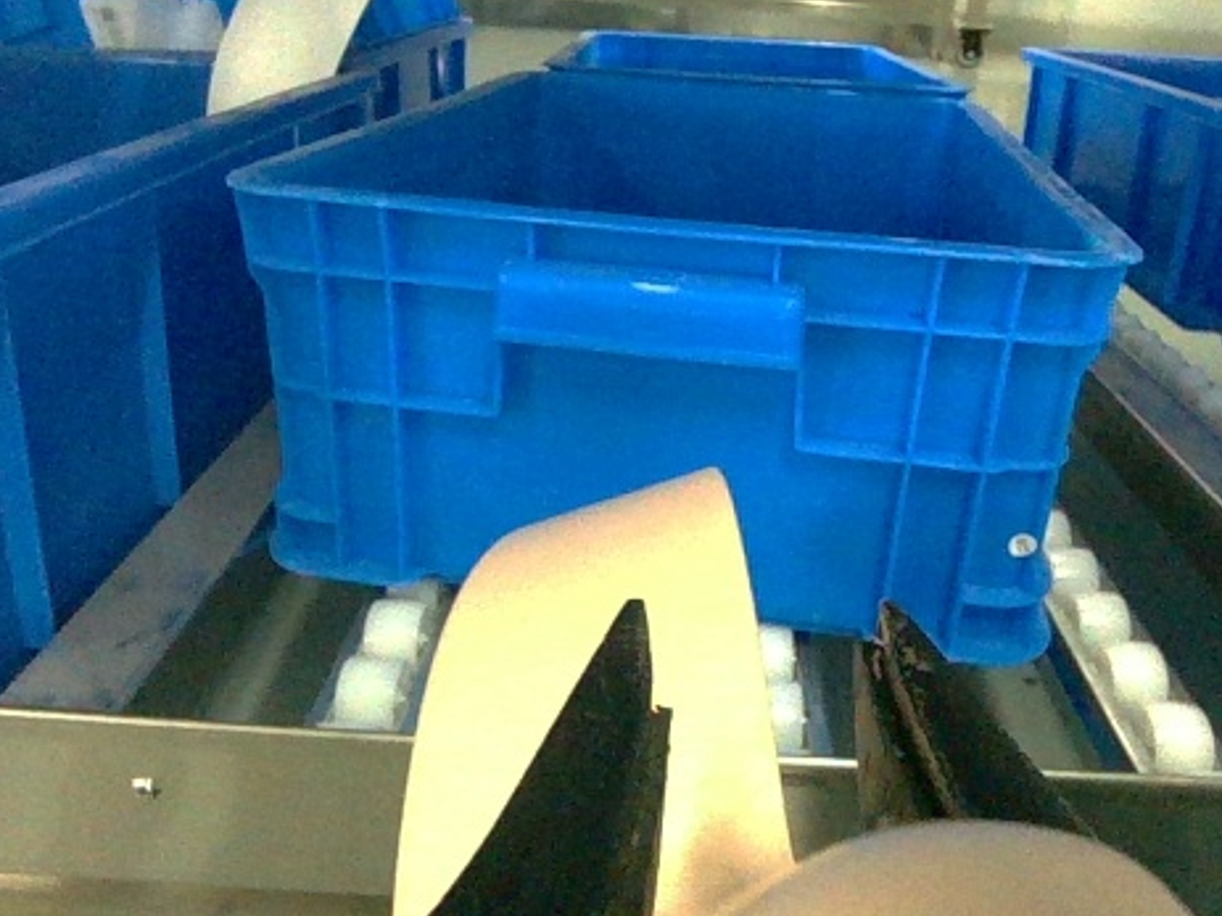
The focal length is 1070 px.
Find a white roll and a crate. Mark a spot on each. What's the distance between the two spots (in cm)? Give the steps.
White roll: pixel (1178, 735), depth: about 37.9 cm
Crate: pixel (584, 286), depth: about 34.6 cm
Gap in the image plane: about 26.4 cm
Depth gap = 37.9 - 34.6 = 3.3 cm
Distance = sqrt(gap in the image plane^2 + depth gap^2) = sqrt(26.4^2 + 3.3^2) = 26.6 cm
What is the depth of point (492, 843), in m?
0.070
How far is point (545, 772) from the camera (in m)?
0.075
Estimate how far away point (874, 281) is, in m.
0.346
